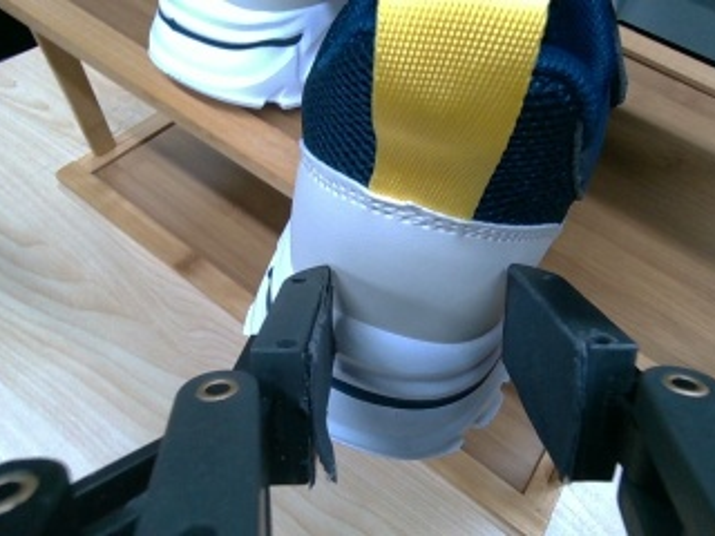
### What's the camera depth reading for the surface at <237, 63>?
roughly 19.8 centimetres

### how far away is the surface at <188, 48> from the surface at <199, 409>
roughly 17.8 centimetres

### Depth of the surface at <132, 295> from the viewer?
roughly 37.5 centimetres

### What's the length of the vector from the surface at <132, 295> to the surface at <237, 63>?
roughly 23.9 centimetres

